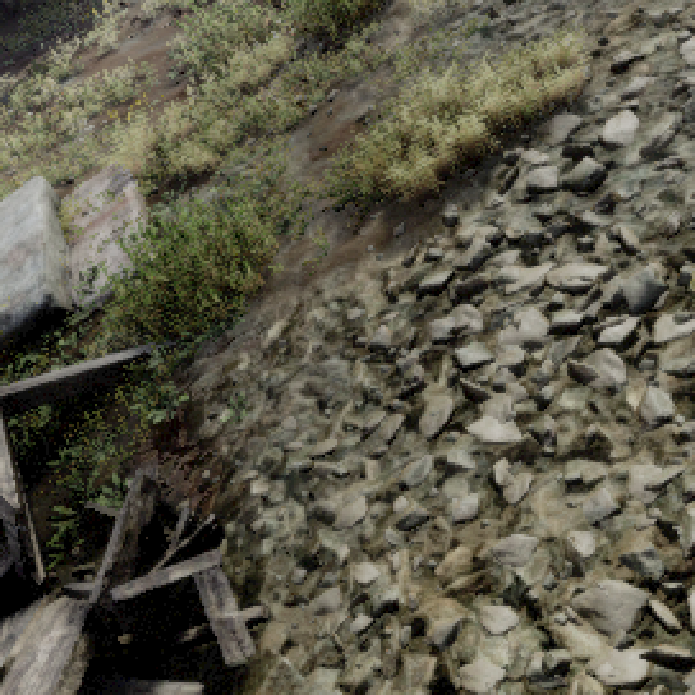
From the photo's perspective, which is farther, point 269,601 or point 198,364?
point 198,364

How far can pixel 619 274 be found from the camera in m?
3.92

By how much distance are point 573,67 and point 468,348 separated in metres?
2.26

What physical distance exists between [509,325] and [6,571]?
2.97m

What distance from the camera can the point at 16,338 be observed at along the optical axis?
6.55m

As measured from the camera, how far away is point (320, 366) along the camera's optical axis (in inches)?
182

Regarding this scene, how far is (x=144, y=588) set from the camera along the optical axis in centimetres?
346

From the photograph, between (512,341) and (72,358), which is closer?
(512,341)

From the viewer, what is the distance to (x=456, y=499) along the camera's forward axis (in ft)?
11.2

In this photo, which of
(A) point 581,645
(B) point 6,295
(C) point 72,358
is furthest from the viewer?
(B) point 6,295

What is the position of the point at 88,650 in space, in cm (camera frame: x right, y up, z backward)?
(-110, -131, -349)

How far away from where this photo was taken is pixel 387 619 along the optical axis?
3.22 metres

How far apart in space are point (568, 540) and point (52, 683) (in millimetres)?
2118

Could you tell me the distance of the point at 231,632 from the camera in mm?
3462

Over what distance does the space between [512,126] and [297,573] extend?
3118 mm

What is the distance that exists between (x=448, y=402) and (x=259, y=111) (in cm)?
408

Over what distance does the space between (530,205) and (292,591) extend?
249cm

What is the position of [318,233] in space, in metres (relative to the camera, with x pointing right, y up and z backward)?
(-0.16, 0.69, -5.63)

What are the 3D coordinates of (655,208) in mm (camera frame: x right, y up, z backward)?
(1551, 670, -4114)

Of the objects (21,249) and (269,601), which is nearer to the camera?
(269,601)

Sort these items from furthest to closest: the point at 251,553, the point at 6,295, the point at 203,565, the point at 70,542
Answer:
the point at 6,295, the point at 70,542, the point at 251,553, the point at 203,565

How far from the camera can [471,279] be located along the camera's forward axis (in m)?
4.35

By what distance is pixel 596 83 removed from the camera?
516 cm
